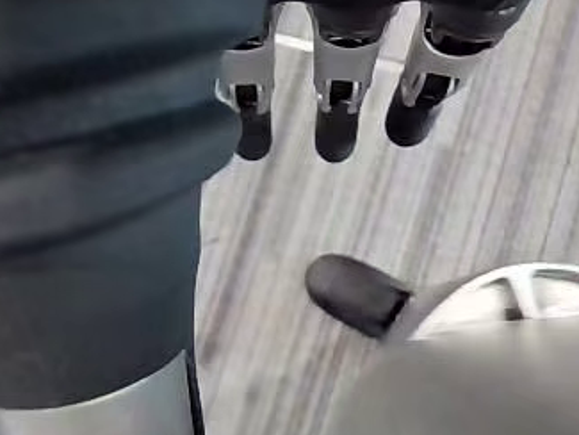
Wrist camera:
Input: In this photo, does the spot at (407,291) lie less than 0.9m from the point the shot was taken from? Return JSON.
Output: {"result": true}
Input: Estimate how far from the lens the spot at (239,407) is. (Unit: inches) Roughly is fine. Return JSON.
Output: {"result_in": 22}
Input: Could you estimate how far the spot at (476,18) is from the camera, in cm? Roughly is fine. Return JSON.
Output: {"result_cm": 11}
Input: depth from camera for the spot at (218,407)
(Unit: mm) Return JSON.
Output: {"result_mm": 554}
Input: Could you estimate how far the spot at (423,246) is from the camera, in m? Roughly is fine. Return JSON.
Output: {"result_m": 0.58}
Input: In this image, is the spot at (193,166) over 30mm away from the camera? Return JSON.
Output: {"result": true}
